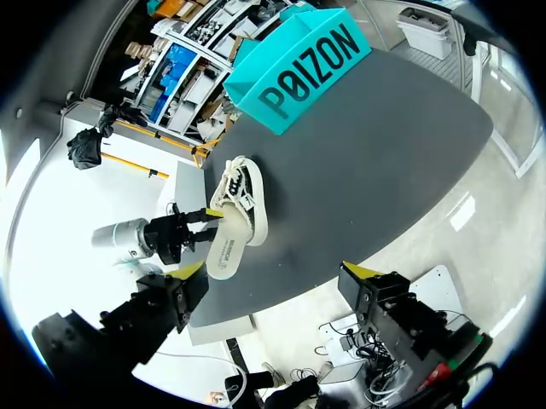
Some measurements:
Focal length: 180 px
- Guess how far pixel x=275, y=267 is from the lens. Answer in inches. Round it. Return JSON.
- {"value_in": 15}
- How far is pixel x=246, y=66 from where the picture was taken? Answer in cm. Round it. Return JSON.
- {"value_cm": 50}
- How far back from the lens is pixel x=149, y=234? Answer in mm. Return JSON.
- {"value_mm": 314}
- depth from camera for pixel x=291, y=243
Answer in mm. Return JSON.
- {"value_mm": 369}
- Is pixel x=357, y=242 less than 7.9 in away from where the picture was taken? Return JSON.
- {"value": false}
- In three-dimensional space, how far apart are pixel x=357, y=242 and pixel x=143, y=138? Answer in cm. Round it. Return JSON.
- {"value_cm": 258}
